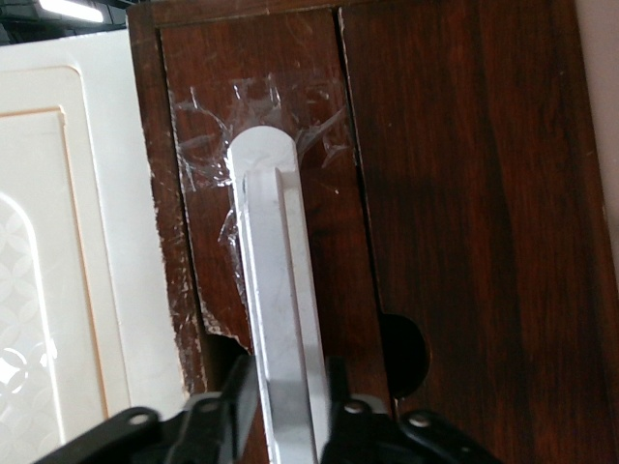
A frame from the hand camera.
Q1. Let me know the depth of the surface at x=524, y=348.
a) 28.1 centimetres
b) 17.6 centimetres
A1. b

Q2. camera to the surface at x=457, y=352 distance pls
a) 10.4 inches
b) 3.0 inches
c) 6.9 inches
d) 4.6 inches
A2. c

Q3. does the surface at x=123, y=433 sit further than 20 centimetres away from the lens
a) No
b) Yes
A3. a

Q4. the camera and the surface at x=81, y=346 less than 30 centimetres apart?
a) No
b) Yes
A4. b

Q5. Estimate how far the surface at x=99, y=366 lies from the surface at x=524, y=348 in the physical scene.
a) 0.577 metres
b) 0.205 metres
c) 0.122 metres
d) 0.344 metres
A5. b

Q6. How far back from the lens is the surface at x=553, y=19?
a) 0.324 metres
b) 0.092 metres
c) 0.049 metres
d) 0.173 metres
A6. d

